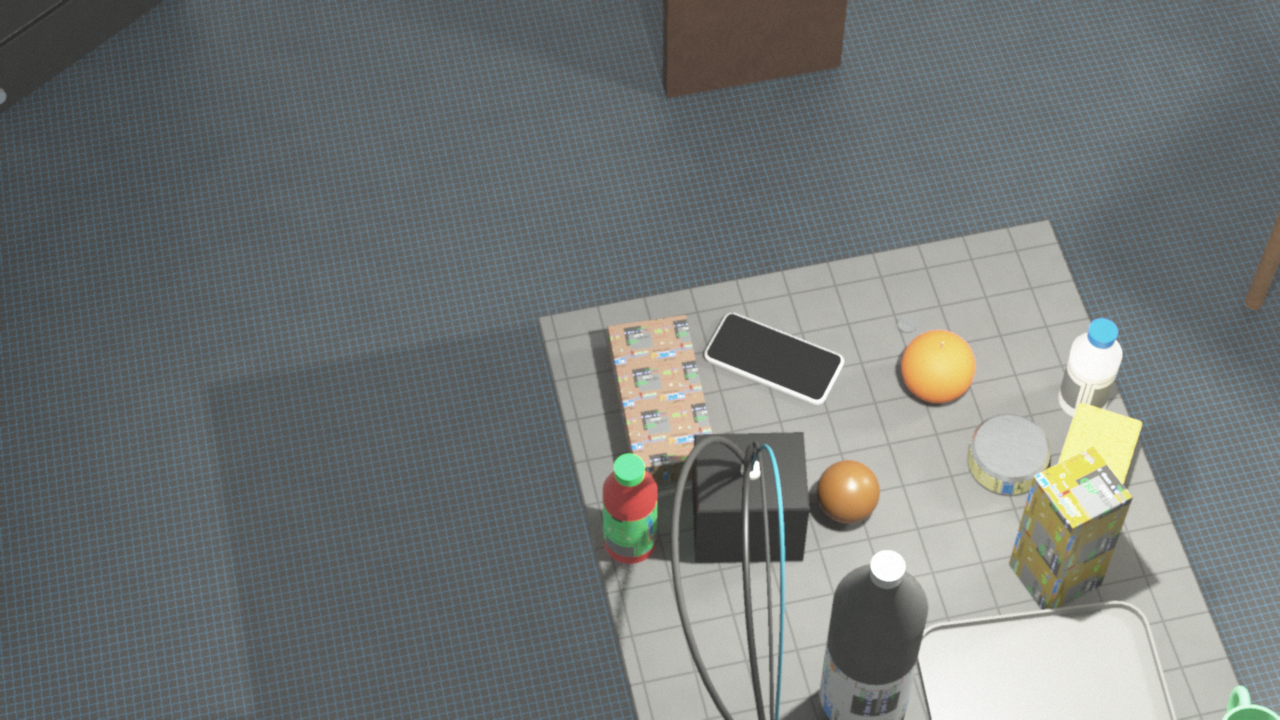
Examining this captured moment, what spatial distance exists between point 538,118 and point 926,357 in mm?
1493

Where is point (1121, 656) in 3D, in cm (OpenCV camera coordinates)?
(49.1, 30.2, 230.7)

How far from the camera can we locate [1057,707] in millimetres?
2276

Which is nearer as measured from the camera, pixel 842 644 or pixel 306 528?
pixel 842 644

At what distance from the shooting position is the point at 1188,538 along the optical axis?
3.343 metres

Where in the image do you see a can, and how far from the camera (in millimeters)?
[1008, 453], 2402 millimeters

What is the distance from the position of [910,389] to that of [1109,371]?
21.4 cm

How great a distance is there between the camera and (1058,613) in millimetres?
2331

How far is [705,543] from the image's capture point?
2.332 metres

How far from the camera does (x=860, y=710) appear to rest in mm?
2175

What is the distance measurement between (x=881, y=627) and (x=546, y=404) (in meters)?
1.482

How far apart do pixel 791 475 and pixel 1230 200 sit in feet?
5.404

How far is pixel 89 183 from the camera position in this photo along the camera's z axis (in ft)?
12.179

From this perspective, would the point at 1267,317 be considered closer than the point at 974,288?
No

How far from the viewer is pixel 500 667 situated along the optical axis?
3233mm

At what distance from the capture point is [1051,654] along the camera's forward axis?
230.8 centimetres

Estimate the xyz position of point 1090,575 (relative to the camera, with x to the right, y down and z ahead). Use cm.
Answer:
(46.1, 22.0, 231.4)

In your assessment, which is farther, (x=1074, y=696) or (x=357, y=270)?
(x=357, y=270)
